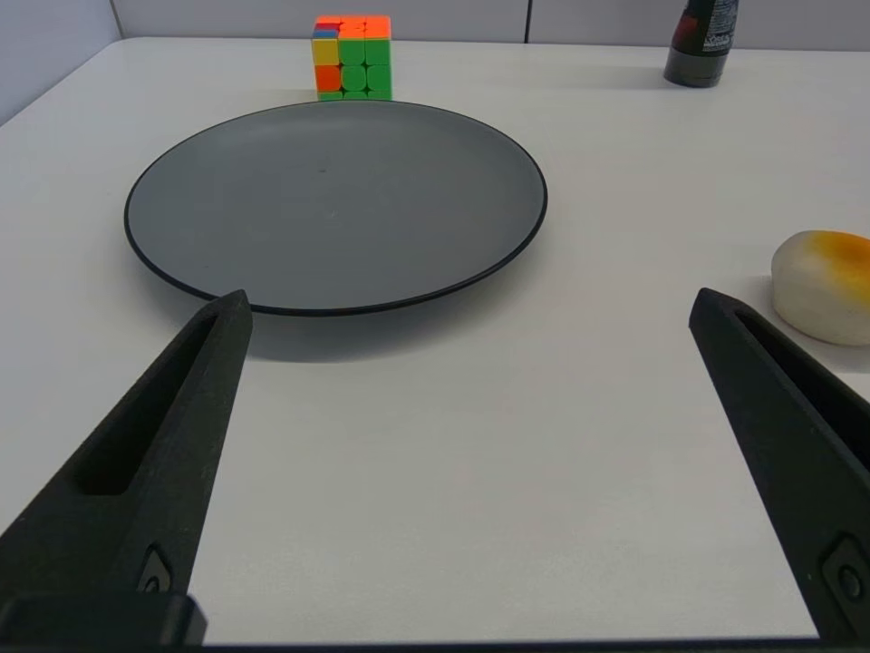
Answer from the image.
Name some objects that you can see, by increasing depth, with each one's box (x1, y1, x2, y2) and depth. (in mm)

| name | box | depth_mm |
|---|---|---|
| gray round plate | [125, 101, 546, 316] | 333 |
| rubik's cube | [312, 15, 392, 101] | 412 |
| black bottle | [663, 0, 739, 87] | 472 |

